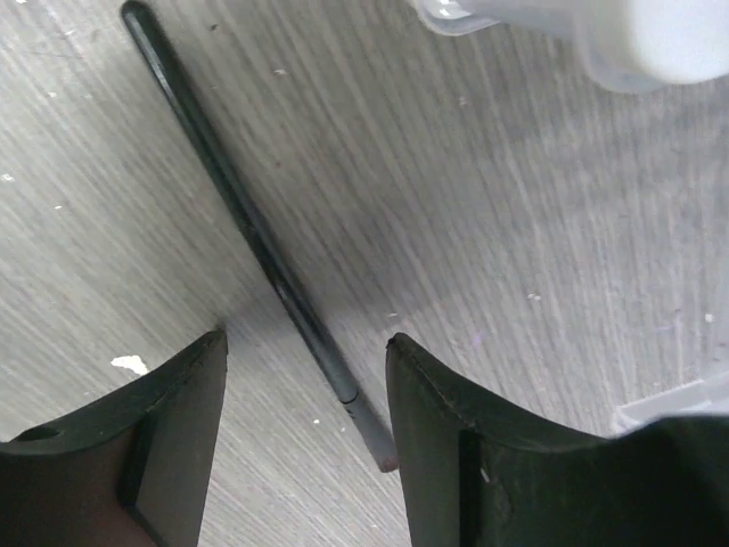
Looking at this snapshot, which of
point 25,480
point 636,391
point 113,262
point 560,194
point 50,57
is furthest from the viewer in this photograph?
point 636,391

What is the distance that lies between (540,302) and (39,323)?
0.507 ft

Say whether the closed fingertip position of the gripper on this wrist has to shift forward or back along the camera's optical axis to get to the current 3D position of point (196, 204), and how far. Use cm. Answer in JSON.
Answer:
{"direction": "back", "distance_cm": 2.6}

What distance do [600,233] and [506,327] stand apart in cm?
4.2

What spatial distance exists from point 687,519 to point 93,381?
5.96 inches

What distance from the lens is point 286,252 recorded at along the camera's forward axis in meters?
0.14

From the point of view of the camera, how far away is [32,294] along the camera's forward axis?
124 mm

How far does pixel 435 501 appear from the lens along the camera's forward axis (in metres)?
0.09

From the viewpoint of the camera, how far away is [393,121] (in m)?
0.12

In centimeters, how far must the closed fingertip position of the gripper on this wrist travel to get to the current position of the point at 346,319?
1.5

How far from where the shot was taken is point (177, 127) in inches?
4.38

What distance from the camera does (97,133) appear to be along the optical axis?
107 millimetres

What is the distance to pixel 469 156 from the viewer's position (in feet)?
0.44

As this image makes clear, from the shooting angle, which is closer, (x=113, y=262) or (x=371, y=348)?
(x=113, y=262)

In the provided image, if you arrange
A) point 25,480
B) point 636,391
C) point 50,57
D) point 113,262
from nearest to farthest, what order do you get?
point 25,480 → point 50,57 → point 113,262 → point 636,391

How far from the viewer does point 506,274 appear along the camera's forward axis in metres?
0.16

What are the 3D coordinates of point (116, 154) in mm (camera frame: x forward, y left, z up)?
(111, 58, 28)

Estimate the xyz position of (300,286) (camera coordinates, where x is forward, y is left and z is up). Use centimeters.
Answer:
(14.3, 1.9, -0.4)

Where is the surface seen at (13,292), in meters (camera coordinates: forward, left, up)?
(0.122, 0.094, -0.005)

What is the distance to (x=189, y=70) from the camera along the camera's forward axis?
0.11m

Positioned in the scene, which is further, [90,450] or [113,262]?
[113,262]

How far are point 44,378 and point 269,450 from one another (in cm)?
8.1

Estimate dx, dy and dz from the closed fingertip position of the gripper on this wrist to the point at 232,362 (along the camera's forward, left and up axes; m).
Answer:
(0.005, 0.023, -0.009)

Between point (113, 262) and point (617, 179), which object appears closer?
point (113, 262)

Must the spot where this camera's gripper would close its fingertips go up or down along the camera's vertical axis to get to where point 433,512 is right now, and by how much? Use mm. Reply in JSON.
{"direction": "down", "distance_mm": 24}

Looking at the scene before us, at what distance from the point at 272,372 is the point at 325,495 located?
75mm
